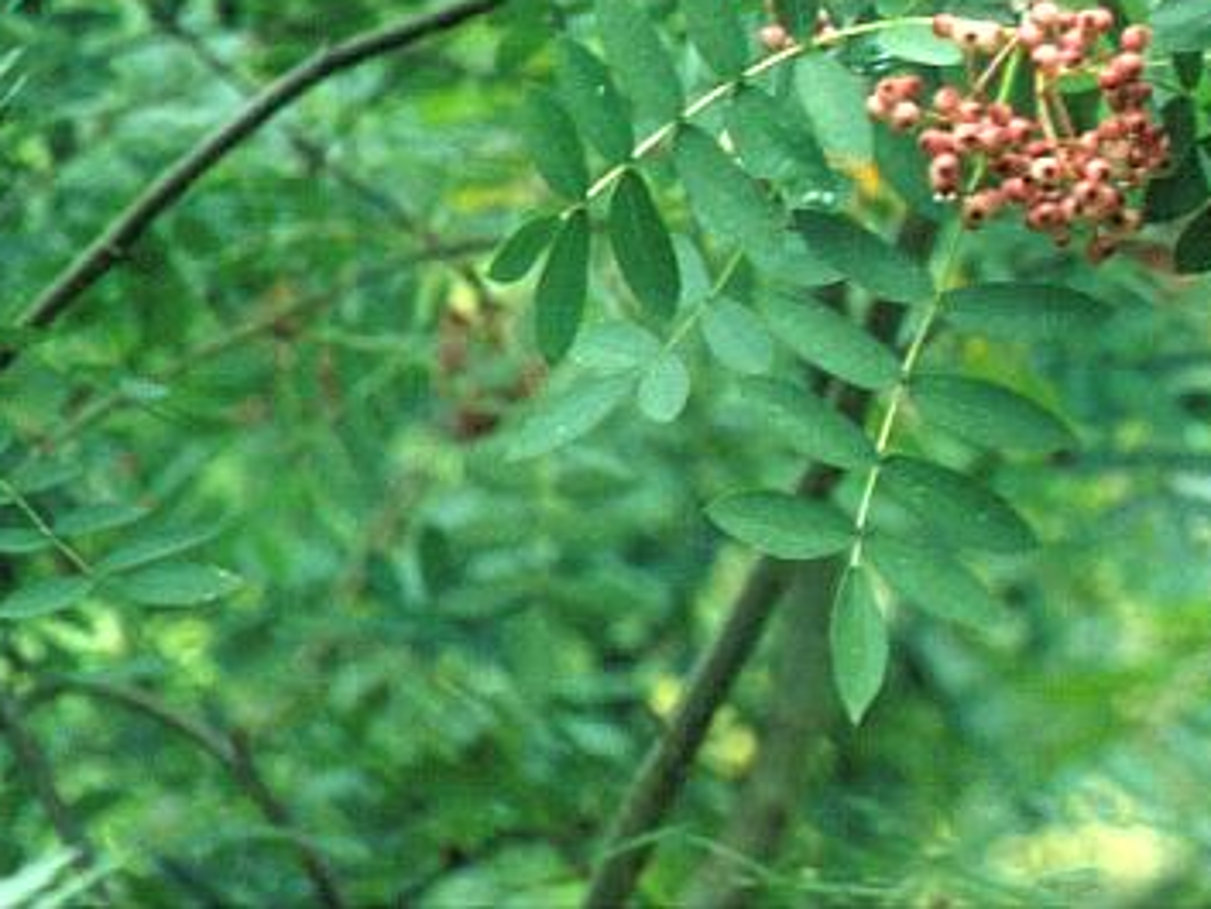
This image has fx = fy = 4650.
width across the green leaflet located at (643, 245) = 1.4 cm.
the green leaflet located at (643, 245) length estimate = 3.2 cm.
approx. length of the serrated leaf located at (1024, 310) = 3.7 cm.
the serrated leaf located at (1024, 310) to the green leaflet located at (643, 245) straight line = 9.1 cm.
